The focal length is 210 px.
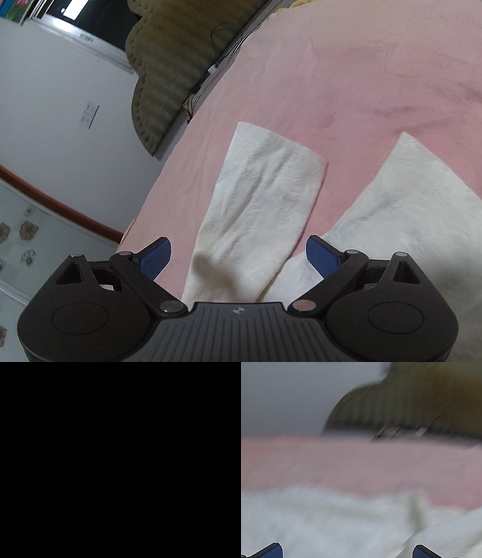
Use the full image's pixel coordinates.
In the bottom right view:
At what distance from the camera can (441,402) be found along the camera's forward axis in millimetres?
1557

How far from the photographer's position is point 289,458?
51.9 cm

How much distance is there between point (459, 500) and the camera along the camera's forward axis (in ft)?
1.162

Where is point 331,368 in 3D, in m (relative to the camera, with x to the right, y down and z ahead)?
(-0.212, -0.686, 1.477)

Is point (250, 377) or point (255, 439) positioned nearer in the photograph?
point (255, 439)

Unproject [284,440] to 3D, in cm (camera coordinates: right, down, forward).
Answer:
(-25.7, -7.0, 69.0)

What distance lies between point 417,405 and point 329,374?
691 mm

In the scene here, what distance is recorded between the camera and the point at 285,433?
1568mm

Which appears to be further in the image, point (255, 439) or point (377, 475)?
point (255, 439)

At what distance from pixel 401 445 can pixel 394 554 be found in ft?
1.833

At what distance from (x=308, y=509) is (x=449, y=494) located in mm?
262

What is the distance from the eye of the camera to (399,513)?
10.49 inches

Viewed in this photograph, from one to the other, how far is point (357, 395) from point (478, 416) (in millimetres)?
1033

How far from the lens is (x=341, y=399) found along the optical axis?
4.896 ft

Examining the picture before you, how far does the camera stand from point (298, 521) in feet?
0.808

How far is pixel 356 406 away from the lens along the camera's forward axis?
150.6 cm

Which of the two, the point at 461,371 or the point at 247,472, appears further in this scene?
the point at 461,371
